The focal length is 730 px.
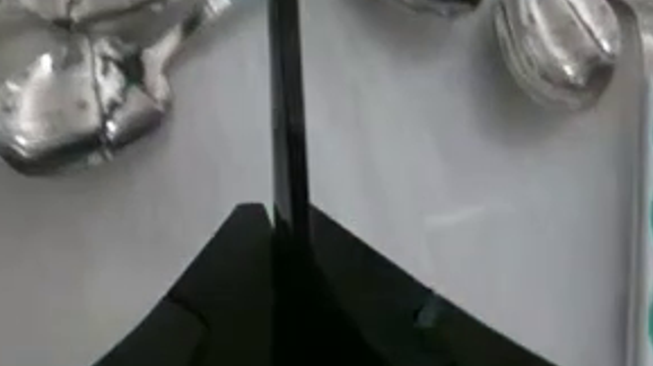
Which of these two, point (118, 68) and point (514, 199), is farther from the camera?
point (514, 199)

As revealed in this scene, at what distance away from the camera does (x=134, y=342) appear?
0.07 m

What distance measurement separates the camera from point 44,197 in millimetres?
202

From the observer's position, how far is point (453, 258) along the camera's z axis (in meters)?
0.21

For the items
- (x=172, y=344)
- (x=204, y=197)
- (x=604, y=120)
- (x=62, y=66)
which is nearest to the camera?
(x=172, y=344)

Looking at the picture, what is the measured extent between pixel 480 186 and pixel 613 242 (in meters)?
0.04

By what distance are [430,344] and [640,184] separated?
0.17m

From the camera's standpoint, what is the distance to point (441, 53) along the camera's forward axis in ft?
0.76

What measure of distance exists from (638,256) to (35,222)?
16.6 centimetres

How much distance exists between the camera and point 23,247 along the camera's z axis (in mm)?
198

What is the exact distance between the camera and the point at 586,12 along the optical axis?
0.22m

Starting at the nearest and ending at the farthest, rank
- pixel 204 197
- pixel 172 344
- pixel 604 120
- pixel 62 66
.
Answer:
pixel 172 344
pixel 62 66
pixel 204 197
pixel 604 120

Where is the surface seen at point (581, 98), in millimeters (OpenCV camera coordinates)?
(68, -24, 213)

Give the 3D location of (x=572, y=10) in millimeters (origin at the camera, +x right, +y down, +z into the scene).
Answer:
(70, -50, 221)

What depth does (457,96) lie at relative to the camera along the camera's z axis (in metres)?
0.23

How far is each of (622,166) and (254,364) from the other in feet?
0.62

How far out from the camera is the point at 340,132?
22.0 cm

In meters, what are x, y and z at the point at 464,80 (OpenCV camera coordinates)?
(0.041, -0.032, 0.230)

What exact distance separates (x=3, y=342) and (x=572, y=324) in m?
0.15

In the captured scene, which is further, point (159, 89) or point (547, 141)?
point (547, 141)

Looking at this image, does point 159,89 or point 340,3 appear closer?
point 159,89

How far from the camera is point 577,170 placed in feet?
0.74
